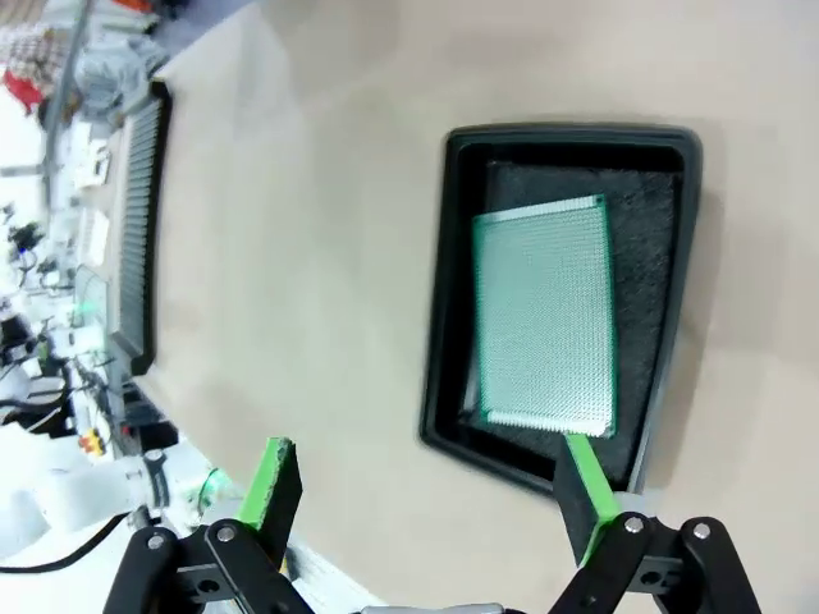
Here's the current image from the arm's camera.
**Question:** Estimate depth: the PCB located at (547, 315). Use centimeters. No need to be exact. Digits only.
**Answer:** 24

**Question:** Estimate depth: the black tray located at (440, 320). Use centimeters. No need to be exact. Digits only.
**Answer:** 26

